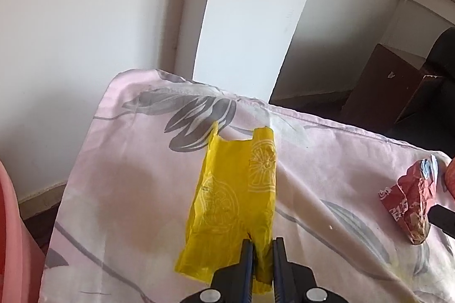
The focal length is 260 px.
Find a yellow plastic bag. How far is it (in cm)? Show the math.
Position in the image: (234, 202)
Edge pixels: (195, 197), (274, 212)
Apparent span = sqrt((274 - 195)^2 + (212 - 197)^2) = 80 px
Physical span ≈ 4.3 cm
Distance = focal length * physical span / apparent span = 260 * 4.3 / 80 = 14.0 cm
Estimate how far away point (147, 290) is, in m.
0.129
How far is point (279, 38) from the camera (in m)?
0.578
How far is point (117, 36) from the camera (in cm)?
42.0
